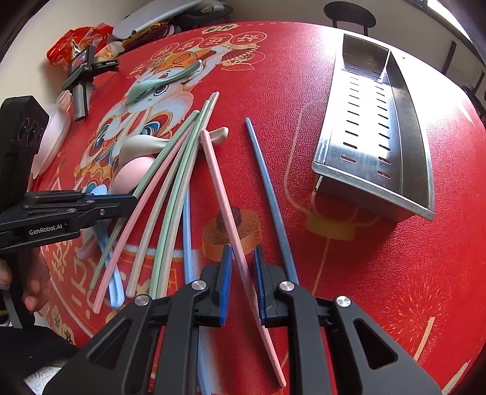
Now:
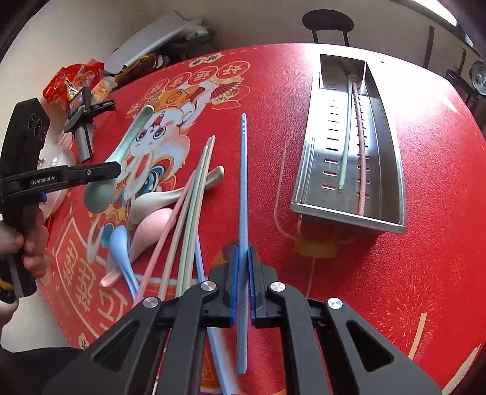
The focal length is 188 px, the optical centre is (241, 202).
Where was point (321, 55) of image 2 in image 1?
[345, 35]
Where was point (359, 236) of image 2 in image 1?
[379, 220]
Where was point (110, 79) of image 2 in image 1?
[117, 44]
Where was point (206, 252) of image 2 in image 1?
[196, 216]
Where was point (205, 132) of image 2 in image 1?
[211, 91]
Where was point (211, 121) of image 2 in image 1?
[220, 81]
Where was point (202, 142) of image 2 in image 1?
[206, 99]
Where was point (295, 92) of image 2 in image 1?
[314, 64]
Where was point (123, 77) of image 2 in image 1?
[131, 42]
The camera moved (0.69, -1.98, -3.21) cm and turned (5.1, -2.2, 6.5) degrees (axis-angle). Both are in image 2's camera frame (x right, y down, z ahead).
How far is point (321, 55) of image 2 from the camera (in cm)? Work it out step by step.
Match in image 1: (345, 35)
Lens distortion: too large to triangulate
Depth by eye ~ 21.7 cm
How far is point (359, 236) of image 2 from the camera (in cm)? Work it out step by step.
Match in image 1: (379, 220)
Lens distortion: too large to triangulate
Depth by eye ~ 14.7 cm
